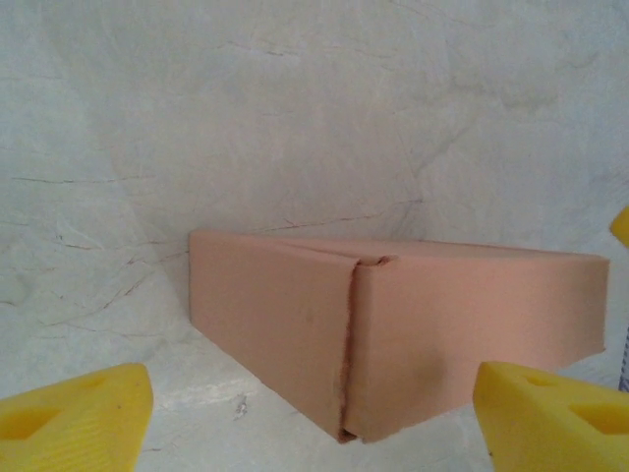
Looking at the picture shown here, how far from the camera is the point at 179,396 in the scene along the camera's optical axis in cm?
16.6

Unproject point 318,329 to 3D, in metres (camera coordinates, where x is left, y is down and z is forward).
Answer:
(-0.002, 0.022, 0.091)

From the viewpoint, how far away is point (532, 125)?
1.042 feet

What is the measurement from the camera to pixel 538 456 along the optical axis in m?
0.069

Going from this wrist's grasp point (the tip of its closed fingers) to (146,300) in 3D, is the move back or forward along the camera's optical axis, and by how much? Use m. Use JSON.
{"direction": "forward", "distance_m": 0.061}

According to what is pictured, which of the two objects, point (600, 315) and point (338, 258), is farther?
point (600, 315)

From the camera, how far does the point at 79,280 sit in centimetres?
13.9

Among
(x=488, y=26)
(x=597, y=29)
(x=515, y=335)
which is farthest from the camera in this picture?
(x=597, y=29)

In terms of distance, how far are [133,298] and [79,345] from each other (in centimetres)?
2.5

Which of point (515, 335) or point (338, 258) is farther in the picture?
point (515, 335)

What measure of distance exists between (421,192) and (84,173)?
0.186 meters

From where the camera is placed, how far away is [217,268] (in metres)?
0.137

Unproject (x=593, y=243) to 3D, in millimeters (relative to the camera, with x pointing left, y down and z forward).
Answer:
(-313, 7, 421)

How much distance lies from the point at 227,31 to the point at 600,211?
0.446m

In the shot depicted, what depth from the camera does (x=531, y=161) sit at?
1.060ft

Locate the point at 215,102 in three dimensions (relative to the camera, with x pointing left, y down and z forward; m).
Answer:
(0.039, -0.057, 0.162)

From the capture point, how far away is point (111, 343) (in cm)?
14.8

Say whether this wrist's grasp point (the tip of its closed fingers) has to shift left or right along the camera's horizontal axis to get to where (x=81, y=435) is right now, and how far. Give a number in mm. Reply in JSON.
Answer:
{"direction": "left", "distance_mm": 41}

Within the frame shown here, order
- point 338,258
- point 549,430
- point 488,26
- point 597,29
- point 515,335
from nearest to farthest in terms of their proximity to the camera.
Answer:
point 549,430 → point 338,258 → point 515,335 → point 488,26 → point 597,29

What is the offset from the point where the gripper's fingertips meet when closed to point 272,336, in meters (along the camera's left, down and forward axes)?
(0.011, -0.007, 0.015)

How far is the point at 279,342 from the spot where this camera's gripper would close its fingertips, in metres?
0.016

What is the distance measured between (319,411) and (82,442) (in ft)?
0.161

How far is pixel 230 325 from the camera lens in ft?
0.428

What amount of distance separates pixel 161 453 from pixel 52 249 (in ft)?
0.318

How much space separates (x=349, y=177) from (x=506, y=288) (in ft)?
0.362

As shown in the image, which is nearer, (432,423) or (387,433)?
(387,433)

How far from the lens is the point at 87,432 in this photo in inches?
2.70
